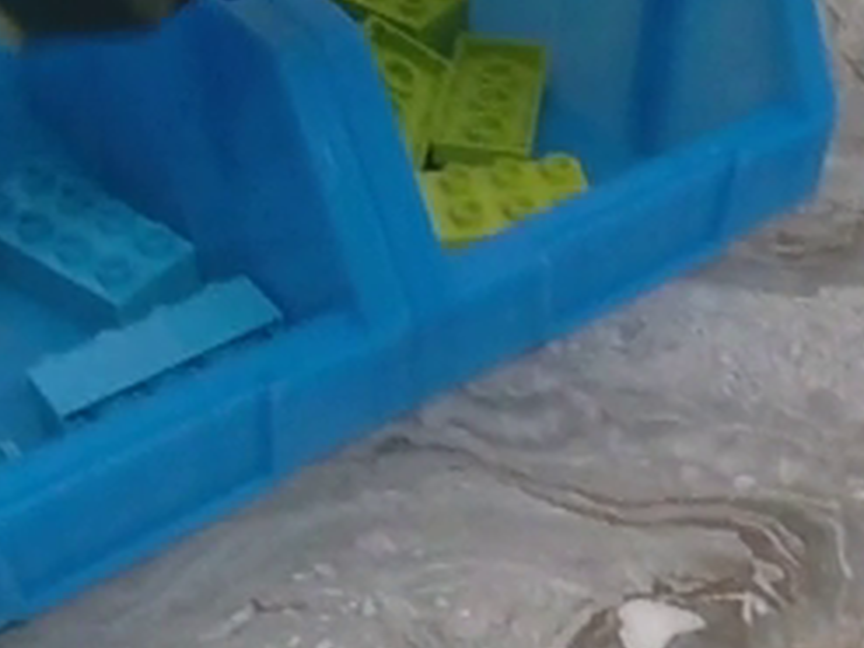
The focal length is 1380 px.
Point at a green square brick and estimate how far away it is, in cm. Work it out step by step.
Location: (498, 82)
Endpoints: (444, 94), (539, 114)
Size in the image = √((539 - 444)² + (114 - 94)²) = 97 px
Actual size ≈ 3.4 cm
Distance from the camera = focal length × actual size / size in the image = 1380 × 3.4 / 97 = 48.4 cm
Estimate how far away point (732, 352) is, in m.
0.417
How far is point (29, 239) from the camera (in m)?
0.401
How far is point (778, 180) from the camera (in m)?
0.409
